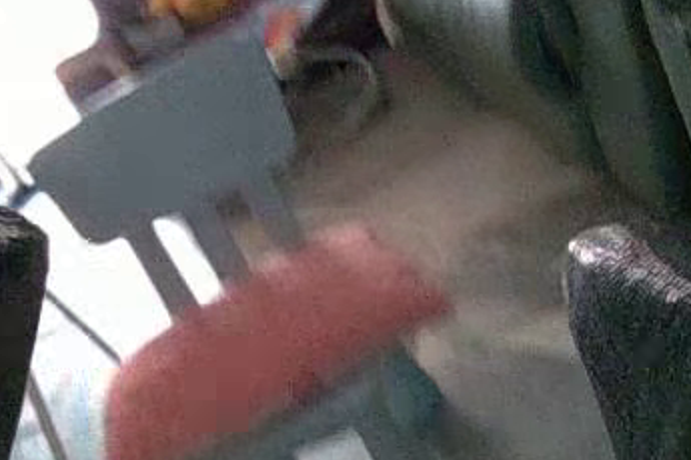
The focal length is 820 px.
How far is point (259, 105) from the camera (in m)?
1.02
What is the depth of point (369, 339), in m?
0.88
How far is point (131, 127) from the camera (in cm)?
104.6
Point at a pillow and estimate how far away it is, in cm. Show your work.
Location: (269, 351)
Endpoints: (105, 446), (406, 258)
Size in pixels = sqrt((406 - 105)^2 + (446 - 258)^2) = 355 px
Real size ≈ 40.5 cm
Distance = focal length * real size / size in pixels = 820 * 40.5 / 355 = 93.5 cm
